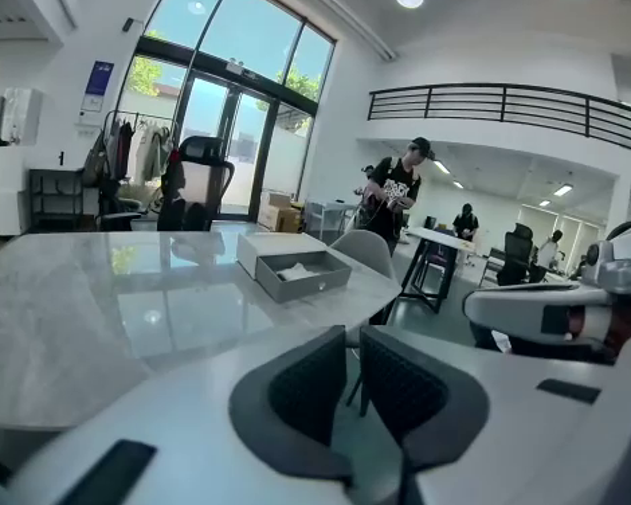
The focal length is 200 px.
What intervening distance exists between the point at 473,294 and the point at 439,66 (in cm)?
522.4

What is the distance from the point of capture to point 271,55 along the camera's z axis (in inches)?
109.58

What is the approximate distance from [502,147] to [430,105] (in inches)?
67.46

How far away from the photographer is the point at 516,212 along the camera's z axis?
399.9cm

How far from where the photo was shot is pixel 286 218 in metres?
3.464

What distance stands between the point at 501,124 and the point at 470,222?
322.7cm

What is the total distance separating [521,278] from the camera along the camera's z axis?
1669 millimetres

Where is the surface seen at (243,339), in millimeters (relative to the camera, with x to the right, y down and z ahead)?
(-126, 150, 342)

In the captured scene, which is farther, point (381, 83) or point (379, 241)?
point (381, 83)

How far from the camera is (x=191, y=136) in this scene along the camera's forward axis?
110.9 cm

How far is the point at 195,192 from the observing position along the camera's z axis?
3.733 ft

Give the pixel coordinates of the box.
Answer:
(301, 274)

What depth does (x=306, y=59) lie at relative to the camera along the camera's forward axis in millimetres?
3161

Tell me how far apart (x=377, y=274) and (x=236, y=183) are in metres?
3.521

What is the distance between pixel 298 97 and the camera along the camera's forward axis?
3.428m

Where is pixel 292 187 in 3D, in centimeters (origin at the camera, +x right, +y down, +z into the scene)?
(-52.7, -138.6, 423.5)

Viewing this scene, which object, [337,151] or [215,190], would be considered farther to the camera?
[337,151]
